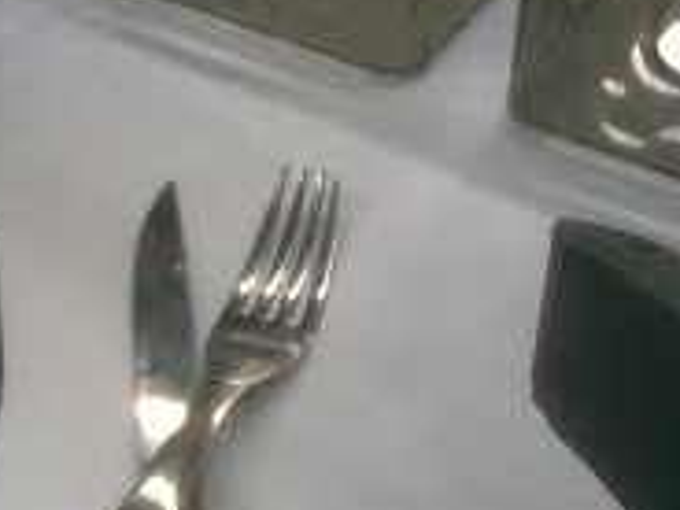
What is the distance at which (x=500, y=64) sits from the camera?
0.850 feet

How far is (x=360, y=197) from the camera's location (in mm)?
227

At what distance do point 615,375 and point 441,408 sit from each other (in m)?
0.096

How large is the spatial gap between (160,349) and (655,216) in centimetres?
12.8

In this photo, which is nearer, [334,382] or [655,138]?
[334,382]

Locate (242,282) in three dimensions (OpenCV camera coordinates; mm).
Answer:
(-26, 7, 208)

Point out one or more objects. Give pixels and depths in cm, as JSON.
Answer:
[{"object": "fork", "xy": [282, 256], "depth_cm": 21.4}, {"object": "knife", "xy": [157, 304], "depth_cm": 20.3}]

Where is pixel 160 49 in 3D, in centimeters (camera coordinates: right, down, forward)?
(-6.4, -7.3, 27.8)

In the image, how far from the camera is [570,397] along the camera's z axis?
100mm

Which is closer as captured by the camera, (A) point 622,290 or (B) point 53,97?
(A) point 622,290

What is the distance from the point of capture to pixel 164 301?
20.3 centimetres

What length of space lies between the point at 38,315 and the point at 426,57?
140mm

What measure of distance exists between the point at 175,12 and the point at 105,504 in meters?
0.188

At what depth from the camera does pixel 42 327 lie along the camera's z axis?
204 millimetres

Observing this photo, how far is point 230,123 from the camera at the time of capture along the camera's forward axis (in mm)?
250

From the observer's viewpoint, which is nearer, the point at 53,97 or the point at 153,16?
the point at 53,97

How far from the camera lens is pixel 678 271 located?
0.299 feet

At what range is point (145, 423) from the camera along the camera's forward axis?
18.2cm
